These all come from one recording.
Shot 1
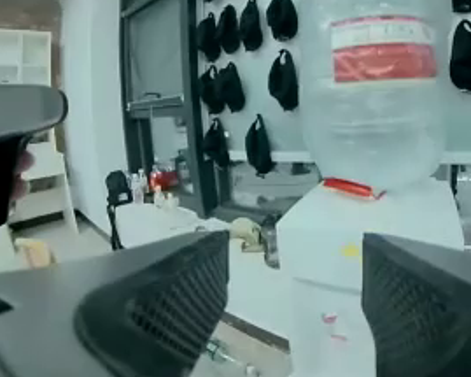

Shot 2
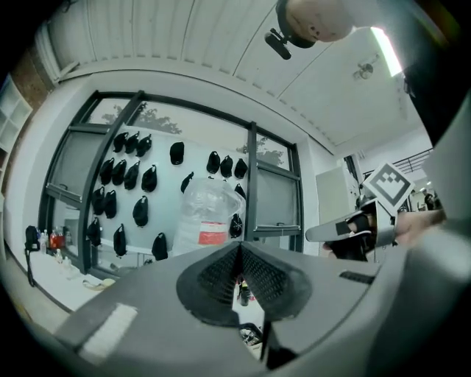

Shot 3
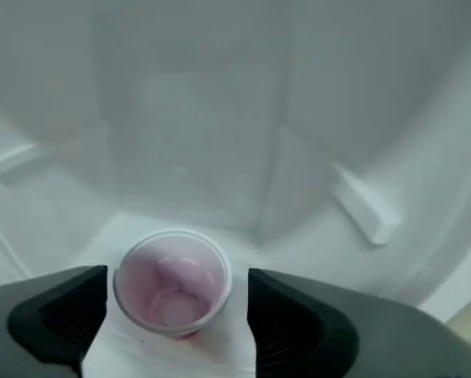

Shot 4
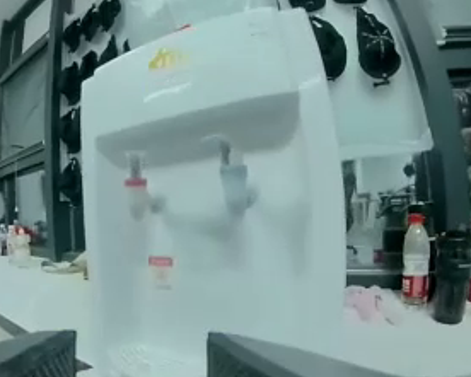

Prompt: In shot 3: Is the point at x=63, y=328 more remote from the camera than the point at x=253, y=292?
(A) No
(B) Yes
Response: A

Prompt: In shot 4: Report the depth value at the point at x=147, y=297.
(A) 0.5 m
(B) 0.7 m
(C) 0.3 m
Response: C

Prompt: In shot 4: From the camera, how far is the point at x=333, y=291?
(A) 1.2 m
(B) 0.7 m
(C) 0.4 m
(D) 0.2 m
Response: D

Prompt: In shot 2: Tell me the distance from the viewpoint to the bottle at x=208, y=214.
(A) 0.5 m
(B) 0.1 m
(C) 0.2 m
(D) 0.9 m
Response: A

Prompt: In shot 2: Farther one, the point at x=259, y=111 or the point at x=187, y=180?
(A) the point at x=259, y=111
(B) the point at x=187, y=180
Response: A

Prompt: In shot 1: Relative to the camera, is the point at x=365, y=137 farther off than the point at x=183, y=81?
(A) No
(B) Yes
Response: A

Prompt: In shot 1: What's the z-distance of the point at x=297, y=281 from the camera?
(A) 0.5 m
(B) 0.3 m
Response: A

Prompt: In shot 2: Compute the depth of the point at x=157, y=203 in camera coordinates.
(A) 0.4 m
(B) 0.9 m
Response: B

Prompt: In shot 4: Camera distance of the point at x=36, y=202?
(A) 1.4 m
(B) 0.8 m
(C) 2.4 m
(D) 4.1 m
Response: A

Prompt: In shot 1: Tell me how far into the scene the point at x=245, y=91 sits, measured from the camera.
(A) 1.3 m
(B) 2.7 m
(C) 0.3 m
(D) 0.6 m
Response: A

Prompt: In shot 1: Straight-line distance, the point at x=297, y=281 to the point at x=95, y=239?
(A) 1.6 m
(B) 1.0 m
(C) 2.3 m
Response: C

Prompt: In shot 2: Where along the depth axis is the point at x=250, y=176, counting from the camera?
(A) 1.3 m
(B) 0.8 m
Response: A

